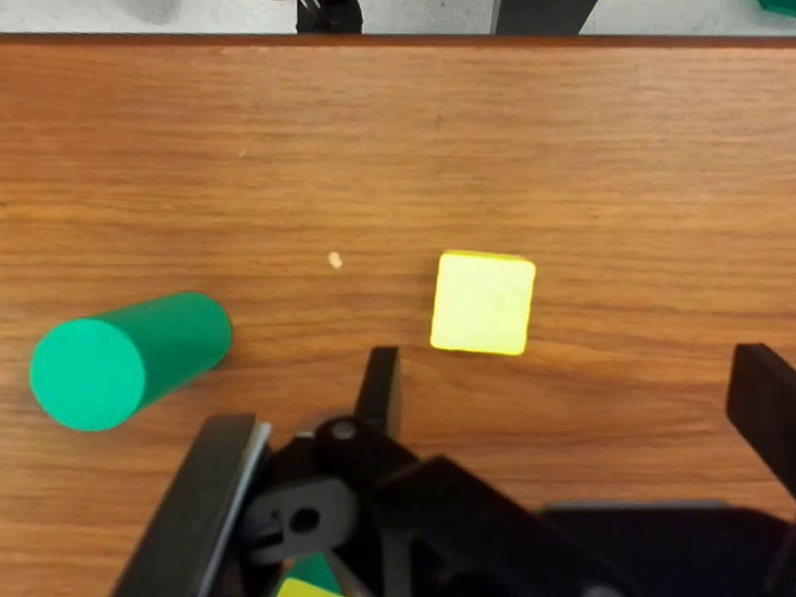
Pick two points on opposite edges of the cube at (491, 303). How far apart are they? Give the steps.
Physical size ≈ 3.2 cm
Opposite edges: (434, 298), (530, 307)
Apparent size = √((530 − 434)² + (307 − 298)²) = 96 px
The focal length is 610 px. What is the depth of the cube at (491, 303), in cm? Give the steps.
Distance = focal length × physical size ÷ apparent size = 610 × 3.2 ÷ 96 = 20.3 cm
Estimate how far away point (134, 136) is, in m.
0.22
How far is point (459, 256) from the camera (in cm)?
19.9
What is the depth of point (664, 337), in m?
0.24
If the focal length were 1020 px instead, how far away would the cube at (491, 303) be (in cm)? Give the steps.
Distance = focal length × physical size ÷ apparent size = 1020 × 3.2 ÷ 96 = 34.0 cm
